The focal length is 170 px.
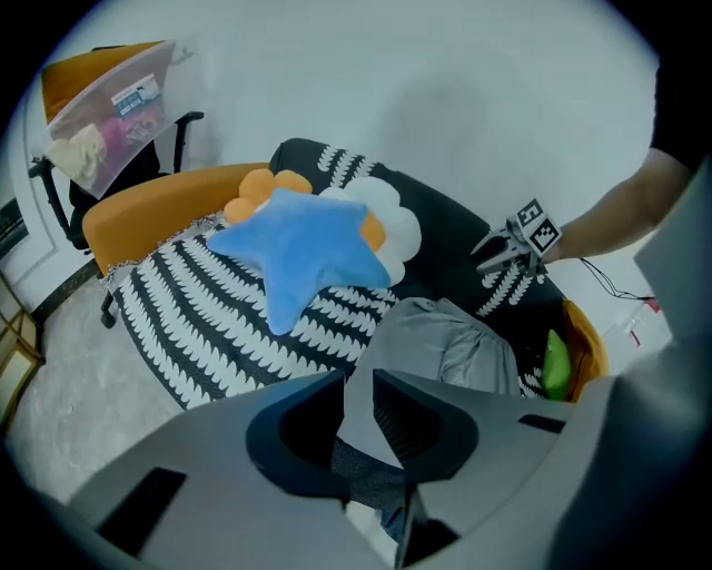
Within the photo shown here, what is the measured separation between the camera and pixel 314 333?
11.01 inches

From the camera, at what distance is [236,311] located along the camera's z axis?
0.841 ft

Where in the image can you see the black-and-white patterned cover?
(188,324)

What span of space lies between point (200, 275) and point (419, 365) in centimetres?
48.7

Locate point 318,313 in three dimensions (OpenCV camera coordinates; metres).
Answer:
(-0.068, 0.047, 0.305)

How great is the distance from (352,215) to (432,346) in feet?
1.135

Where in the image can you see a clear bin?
[112,105]

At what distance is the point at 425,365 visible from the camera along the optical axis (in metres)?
0.307

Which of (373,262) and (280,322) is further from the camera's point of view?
(373,262)

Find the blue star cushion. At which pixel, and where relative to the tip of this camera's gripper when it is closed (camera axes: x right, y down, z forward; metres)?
(299, 251), offset (-0.101, -0.115, 0.158)

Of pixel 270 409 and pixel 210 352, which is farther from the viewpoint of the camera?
pixel 210 352

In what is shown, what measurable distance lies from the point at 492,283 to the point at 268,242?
0.602 m

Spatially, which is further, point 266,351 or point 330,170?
point 330,170

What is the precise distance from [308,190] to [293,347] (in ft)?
1.631

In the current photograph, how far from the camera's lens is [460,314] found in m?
0.455

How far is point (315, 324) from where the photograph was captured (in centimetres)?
28.9

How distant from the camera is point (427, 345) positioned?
1.137 ft

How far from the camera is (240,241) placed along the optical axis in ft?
0.898

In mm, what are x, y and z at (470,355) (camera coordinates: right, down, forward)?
(273, 161, 341)

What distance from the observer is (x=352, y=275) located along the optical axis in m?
0.316
